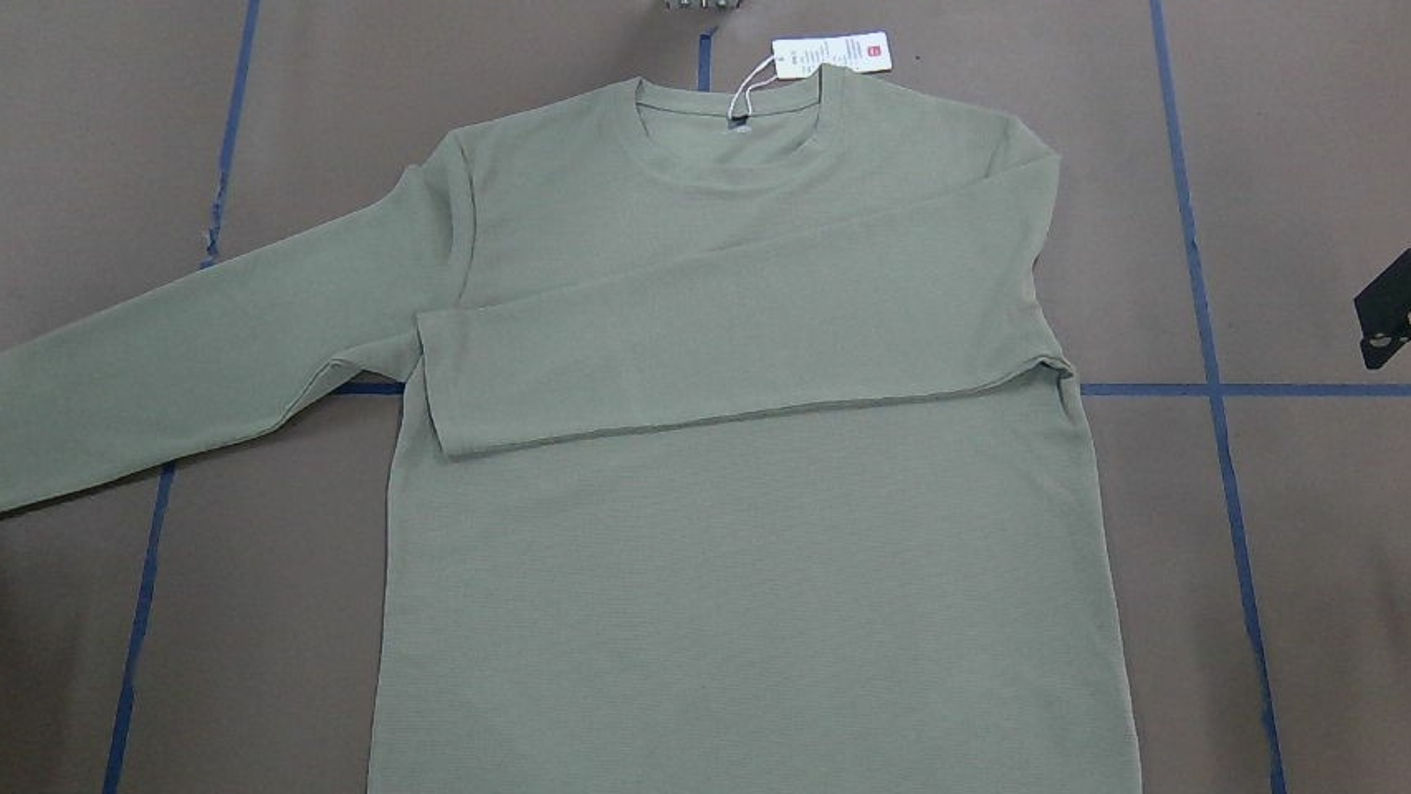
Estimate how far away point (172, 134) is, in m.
0.98
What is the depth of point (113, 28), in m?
1.02
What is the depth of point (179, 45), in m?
1.02
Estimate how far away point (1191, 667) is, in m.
0.82
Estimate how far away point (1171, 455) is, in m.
0.89
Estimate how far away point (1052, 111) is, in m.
0.99
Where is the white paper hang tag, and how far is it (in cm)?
(862, 50), 101.8 cm
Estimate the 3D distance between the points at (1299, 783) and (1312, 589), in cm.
14.6
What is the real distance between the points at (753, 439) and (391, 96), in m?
0.44
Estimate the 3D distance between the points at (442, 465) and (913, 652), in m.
0.38
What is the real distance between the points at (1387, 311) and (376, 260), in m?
0.72
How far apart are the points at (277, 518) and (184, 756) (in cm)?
18.0
